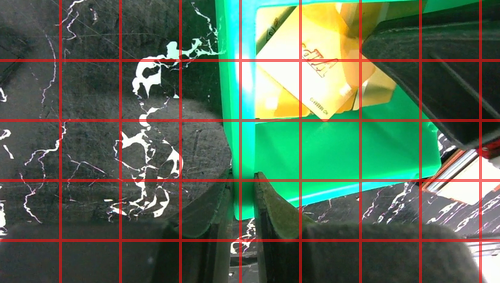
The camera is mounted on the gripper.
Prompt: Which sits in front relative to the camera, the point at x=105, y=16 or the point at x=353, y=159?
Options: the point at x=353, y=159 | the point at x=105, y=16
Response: the point at x=105, y=16

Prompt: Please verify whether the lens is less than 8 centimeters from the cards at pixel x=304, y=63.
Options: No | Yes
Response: No

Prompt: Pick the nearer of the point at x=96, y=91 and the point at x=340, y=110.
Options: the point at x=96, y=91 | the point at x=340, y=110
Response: the point at x=96, y=91

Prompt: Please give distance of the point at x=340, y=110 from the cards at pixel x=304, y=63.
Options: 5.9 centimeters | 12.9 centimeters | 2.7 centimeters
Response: 5.9 centimeters

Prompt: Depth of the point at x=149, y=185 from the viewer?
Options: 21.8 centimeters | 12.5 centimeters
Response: 21.8 centimeters

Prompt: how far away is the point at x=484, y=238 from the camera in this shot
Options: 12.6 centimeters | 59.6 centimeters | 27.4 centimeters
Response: 59.6 centimeters

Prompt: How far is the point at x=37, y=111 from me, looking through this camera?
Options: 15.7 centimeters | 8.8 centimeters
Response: 15.7 centimeters

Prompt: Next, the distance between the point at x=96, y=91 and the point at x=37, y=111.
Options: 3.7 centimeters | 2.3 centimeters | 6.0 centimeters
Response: 3.7 centimeters

